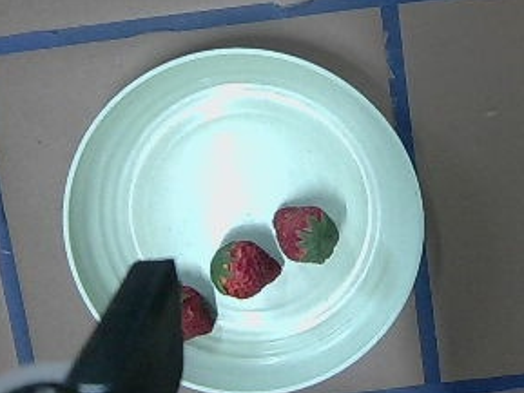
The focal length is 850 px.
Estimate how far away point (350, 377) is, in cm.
50.7
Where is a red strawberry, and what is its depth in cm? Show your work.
Pixel: (307, 230)
Opposite edges: (278, 235), (338, 235)
Span in the image = 338 - 278 = 60 px
Actual span ~ 3.3 cm
Distance from the camera = focal length * actual span / span in the image = 850 * 3.3 / 60 = 46.8 cm
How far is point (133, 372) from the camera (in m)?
0.116
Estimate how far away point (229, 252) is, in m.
0.474
